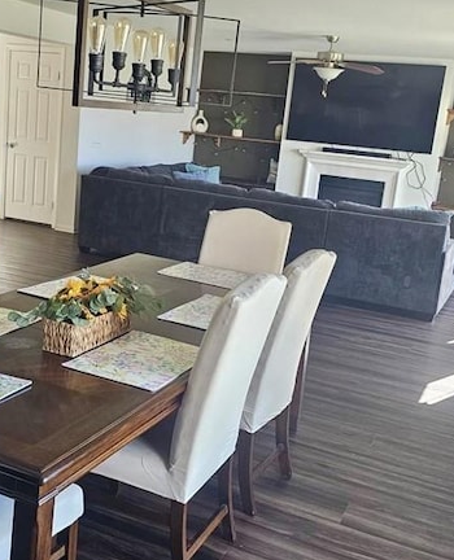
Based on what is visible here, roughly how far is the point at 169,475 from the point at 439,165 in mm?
8017

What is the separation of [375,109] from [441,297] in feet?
14.1

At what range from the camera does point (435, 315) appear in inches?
225

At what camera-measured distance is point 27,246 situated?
6.72 metres

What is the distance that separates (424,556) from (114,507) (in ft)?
3.81

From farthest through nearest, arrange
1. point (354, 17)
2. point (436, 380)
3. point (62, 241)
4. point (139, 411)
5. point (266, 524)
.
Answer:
point (62, 241) > point (354, 17) > point (436, 380) > point (266, 524) > point (139, 411)

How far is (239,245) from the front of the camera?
3.52m

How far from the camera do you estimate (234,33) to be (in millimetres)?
7631

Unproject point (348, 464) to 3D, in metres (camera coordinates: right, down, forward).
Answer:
(0.54, 0.83, 3.24)

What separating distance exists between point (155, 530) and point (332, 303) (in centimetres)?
357

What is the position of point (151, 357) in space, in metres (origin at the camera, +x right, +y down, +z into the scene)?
(-0.24, 0.24, 2.13)

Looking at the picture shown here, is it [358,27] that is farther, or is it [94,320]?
[358,27]

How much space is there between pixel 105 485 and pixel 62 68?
578 cm

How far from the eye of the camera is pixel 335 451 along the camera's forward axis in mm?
3340

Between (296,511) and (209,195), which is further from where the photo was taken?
(209,195)

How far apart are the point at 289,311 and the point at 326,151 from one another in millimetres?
7295

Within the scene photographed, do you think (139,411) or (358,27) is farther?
(358,27)

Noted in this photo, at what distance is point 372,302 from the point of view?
5734 mm

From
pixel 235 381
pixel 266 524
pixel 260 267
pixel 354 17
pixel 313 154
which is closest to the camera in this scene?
pixel 235 381

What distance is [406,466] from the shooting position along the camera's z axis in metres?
3.30

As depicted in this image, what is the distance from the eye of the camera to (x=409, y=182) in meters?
9.27

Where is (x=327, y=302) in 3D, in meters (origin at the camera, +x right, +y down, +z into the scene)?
(0.84, 0.18, 5.90)

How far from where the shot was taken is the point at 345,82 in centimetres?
922
